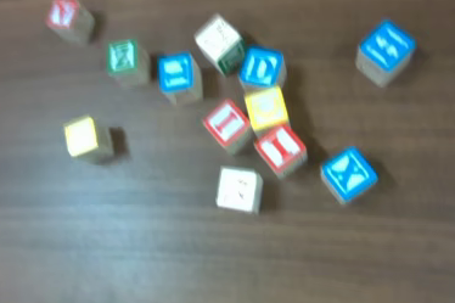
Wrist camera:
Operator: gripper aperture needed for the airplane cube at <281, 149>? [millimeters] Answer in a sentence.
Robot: The real-world width of the airplane cube at <281, 149> is close to 30 millimeters.
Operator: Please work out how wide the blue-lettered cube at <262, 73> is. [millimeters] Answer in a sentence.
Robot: Side to side, the width of the blue-lettered cube at <262, 73> is about 36 millimeters.
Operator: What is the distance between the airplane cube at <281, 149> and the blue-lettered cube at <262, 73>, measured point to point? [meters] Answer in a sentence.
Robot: A straight line from the airplane cube at <281, 149> to the blue-lettered cube at <262, 73> would be 0.066 meters long.
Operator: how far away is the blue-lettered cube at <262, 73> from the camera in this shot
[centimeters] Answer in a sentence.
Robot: Measured from the camera, the blue-lettered cube at <262, 73> is 32.1 centimeters away.
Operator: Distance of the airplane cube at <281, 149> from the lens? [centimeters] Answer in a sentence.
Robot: The airplane cube at <281, 149> is at a depth of 30.8 centimeters.
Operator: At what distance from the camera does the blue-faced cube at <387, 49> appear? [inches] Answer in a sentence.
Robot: The blue-faced cube at <387, 49> has a depth from the camera of 11.7 inches.
